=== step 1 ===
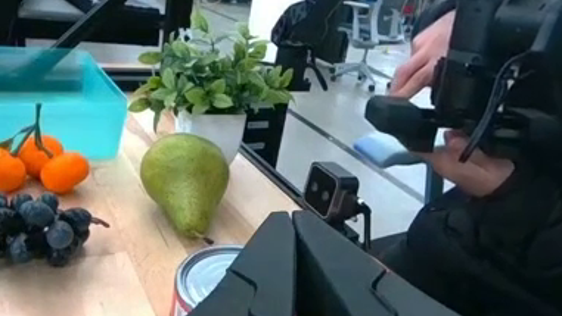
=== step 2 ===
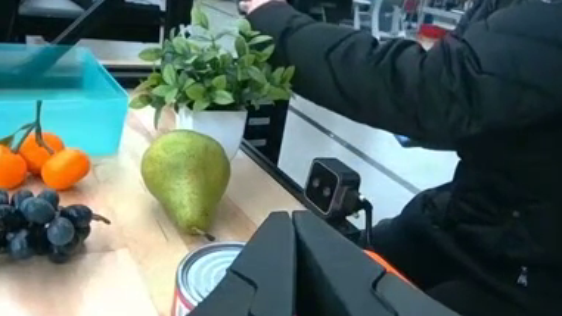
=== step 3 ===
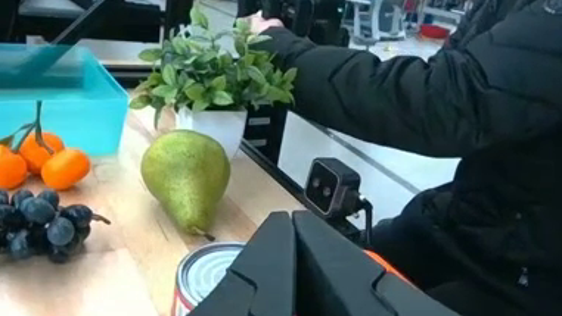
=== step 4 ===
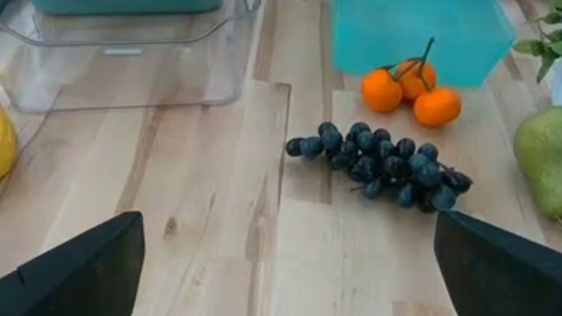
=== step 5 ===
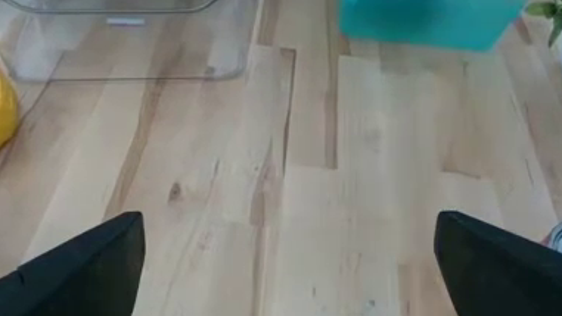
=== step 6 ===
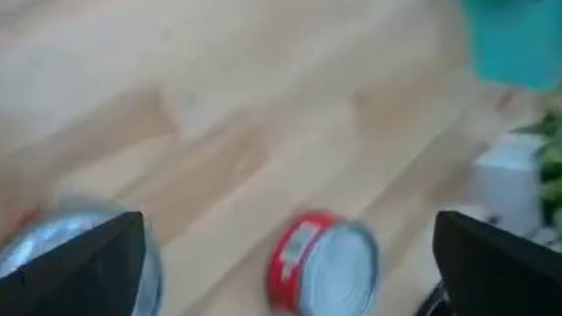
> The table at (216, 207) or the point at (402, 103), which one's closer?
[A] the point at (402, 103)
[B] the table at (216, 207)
[B]
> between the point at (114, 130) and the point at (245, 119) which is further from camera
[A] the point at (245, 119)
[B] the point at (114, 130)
[A]
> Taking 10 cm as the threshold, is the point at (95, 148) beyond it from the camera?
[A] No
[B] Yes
[B]
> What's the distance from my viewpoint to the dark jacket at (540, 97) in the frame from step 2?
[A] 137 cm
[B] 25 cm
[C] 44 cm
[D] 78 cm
[C]
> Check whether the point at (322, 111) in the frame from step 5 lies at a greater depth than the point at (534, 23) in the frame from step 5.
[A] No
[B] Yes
[A]
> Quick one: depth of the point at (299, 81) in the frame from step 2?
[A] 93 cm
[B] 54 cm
[B]
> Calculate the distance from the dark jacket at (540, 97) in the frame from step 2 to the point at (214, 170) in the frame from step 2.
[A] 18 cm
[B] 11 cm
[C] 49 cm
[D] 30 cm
[D]
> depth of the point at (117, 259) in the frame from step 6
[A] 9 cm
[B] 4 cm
[A]
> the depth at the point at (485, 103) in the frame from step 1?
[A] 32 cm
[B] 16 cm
[A]
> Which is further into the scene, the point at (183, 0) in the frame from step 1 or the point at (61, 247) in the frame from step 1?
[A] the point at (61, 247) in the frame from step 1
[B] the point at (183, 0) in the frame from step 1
[B]
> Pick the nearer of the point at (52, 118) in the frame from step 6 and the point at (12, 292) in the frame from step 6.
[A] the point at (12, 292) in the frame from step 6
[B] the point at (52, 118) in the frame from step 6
[A]
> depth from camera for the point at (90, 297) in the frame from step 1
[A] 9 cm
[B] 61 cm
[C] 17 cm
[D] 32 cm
[D]
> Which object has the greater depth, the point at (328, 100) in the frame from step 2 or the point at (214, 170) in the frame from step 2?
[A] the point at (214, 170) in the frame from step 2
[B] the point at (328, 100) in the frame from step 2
[B]
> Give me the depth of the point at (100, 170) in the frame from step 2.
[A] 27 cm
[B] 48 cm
[B]
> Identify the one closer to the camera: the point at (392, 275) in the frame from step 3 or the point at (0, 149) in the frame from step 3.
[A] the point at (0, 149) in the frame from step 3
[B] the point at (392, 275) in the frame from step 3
[B]
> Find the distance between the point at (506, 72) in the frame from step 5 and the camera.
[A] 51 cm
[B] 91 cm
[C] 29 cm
[A]
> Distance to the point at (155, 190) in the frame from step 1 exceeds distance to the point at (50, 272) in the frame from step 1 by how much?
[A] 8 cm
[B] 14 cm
[A]
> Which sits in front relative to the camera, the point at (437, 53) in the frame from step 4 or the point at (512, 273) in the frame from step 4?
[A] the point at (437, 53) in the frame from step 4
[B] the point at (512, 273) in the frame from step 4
[B]
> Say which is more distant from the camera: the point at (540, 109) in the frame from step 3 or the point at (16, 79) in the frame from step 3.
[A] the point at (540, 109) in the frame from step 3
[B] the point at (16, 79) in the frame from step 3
[B]
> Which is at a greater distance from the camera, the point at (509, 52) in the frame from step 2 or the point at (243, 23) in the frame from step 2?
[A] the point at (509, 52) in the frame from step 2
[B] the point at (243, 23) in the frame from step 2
[B]
